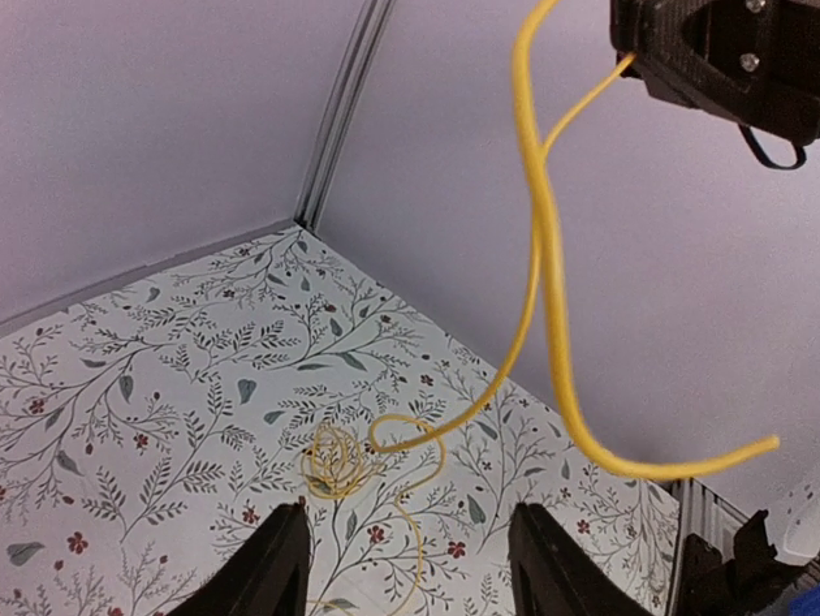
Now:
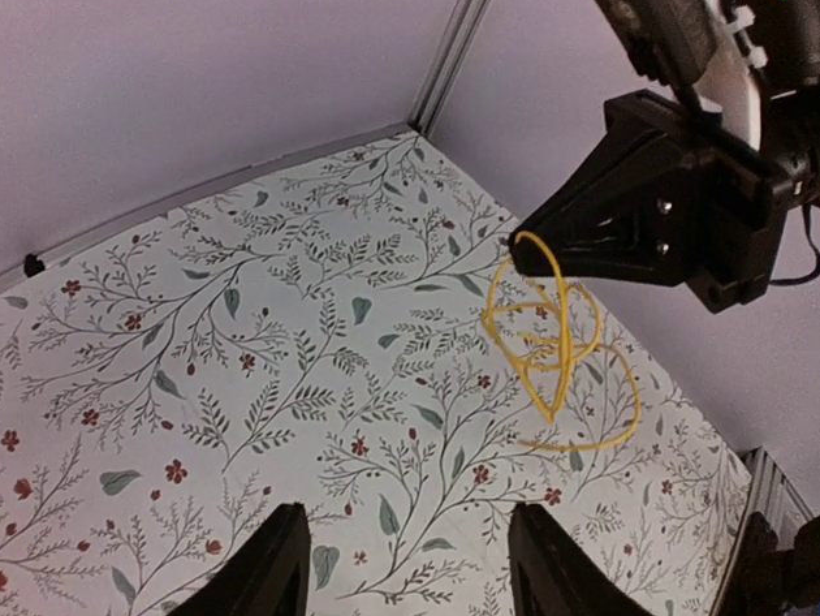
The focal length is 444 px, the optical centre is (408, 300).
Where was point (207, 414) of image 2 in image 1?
[105, 490]
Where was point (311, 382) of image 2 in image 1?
[201, 457]
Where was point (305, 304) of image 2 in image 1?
[193, 387]
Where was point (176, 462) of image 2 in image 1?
[77, 534]
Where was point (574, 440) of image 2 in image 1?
[473, 495]
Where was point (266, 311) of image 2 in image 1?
[157, 395]
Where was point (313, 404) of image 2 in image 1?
[203, 478]
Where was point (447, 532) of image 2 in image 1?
[347, 591]
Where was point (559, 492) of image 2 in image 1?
[462, 545]
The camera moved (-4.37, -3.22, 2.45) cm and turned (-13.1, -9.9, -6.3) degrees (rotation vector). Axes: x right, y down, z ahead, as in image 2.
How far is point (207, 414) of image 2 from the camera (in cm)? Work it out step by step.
Same point in image 1: (105, 490)
Lens distortion: too large to triangulate
Depth ≈ 30.8 cm
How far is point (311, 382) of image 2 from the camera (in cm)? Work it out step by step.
Same point in image 1: (201, 457)
Lens distortion: too large to triangulate
Depth ≈ 35.3 cm
